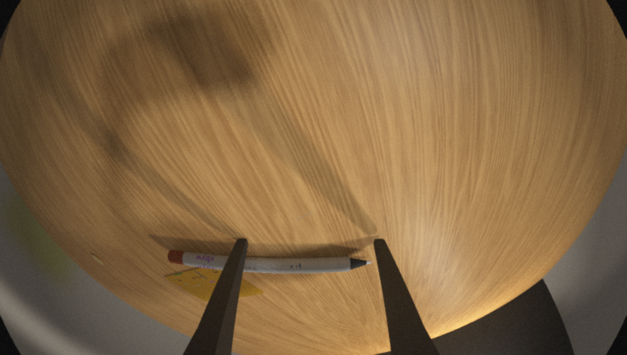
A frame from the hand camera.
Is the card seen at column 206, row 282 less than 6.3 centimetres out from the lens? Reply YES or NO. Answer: NO
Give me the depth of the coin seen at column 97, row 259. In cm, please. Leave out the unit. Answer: 14.7
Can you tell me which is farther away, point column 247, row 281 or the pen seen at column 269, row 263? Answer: point column 247, row 281
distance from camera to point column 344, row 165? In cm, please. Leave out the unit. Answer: 8.7
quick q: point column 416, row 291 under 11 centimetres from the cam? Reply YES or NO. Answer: NO
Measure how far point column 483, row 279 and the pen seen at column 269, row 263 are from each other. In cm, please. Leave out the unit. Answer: 28.7
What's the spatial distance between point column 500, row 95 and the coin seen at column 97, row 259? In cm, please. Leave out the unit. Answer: 38.0
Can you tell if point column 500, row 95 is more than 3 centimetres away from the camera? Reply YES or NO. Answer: YES
